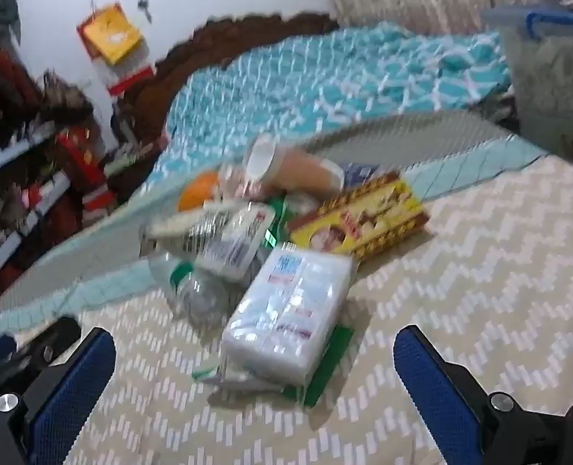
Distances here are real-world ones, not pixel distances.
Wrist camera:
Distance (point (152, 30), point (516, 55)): 91.1 in
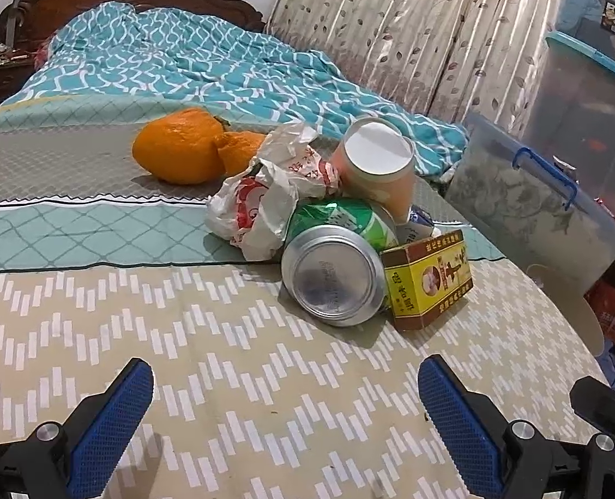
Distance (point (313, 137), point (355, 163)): 1.5 in
